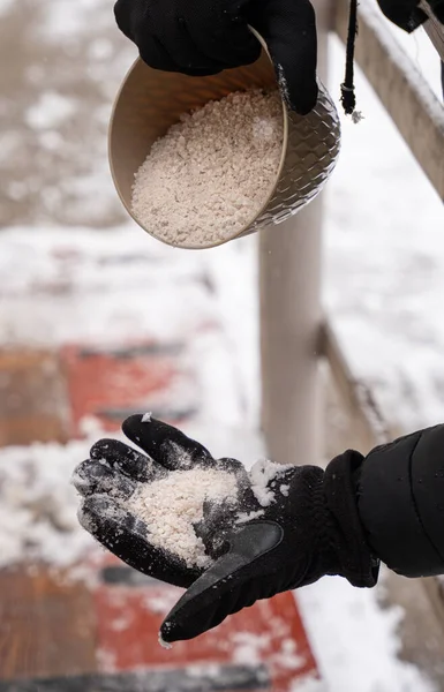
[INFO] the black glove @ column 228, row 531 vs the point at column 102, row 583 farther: The point at column 102, row 583
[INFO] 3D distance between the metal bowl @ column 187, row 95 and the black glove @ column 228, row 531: 36.1 centimetres
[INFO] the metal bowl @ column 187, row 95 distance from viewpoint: 118.9 centimetres
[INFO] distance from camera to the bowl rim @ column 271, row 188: 106.2 centimetres
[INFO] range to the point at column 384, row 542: 103.6 centimetres
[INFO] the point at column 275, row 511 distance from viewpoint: 107.7 centimetres
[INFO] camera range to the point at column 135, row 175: 118.2 centimetres
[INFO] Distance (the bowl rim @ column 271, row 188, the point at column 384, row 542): 27.0 centimetres
